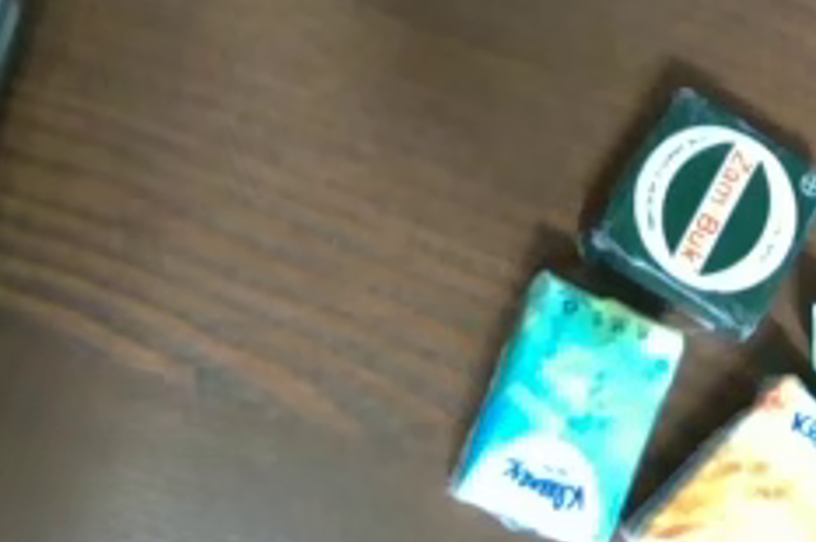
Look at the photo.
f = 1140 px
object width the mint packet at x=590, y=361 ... 5 centimeters
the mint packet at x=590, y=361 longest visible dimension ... 7 centimeters
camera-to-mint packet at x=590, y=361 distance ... 36 centimeters
